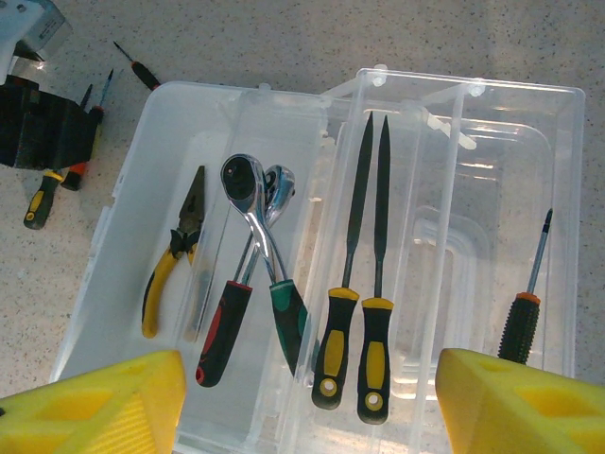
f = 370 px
The distance from the camera to the surface at [65, 191] comes out to 38.3 centimetres.
Going straight from the surface at [493, 417] to the orange-and-black screwdriver near [522, 317] covers 14.1 centimetres.
In camera coordinates, the surface at [225, 237] has a depth of 34.1 centimetres.
The camera depth at the orange-and-black screwdriver near [522, 317] is 18.4 centimetres.
Along the optical axis, the surface at [227, 261] is offset behind the surface at [112, 218] by 5.1 centimetres.
Between the surface at [389, 96] and the surface at [493, 417], the greater distance from the camera belongs to the surface at [389, 96].
The distance from the camera to the surface at [246, 334] is 31.6 centimetres.
